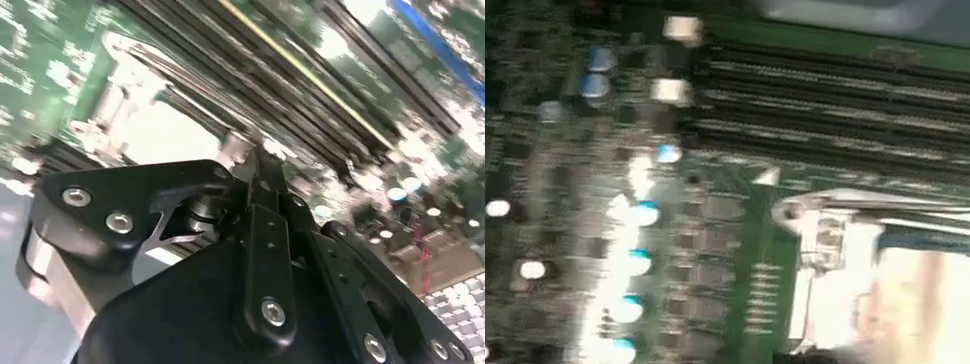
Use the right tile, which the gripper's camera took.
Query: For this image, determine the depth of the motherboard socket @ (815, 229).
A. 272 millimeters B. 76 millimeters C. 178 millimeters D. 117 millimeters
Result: C. 178 millimeters
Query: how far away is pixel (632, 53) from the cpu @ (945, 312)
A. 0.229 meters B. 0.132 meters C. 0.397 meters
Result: B. 0.132 meters
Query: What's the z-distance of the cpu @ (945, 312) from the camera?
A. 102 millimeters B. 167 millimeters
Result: B. 167 millimeters
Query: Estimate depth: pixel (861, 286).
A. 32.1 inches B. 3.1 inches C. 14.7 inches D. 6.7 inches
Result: D. 6.7 inches
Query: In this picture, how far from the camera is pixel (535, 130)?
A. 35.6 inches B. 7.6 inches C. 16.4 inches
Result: B. 7.6 inches
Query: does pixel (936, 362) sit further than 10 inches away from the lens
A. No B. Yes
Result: A. No
